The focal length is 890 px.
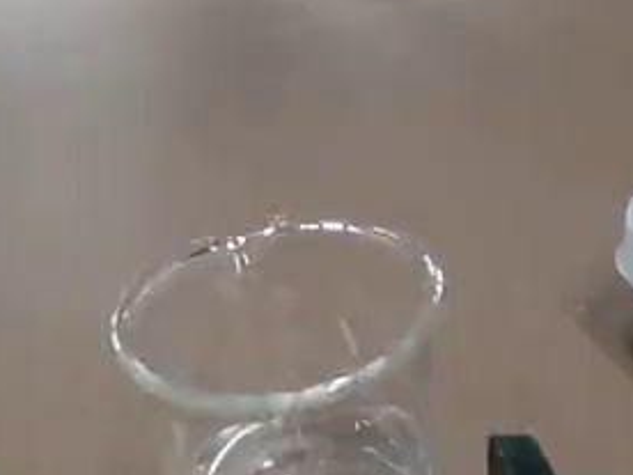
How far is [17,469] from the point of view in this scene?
9.33 inches

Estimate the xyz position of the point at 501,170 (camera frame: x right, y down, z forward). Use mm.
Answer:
(72, -27, 350)

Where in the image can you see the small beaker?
(287, 432)

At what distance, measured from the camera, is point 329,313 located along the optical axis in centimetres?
18.3

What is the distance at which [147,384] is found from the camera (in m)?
0.141

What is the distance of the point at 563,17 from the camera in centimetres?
51.1

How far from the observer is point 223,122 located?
438 millimetres

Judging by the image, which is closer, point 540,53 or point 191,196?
point 191,196

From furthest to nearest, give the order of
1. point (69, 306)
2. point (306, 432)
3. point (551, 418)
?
point (69, 306), point (551, 418), point (306, 432)

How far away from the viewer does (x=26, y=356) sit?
0.282m

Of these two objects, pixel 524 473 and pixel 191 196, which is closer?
pixel 524 473

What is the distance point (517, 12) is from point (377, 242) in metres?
0.399

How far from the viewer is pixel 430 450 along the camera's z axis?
22.3 centimetres

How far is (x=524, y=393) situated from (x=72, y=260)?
17.7 centimetres

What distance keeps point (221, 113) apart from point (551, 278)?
22.3cm

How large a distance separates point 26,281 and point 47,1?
516mm

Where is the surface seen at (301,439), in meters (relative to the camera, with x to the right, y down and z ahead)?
(-0.003, 0.034, 0.155)

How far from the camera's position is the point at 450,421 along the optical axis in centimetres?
23.1
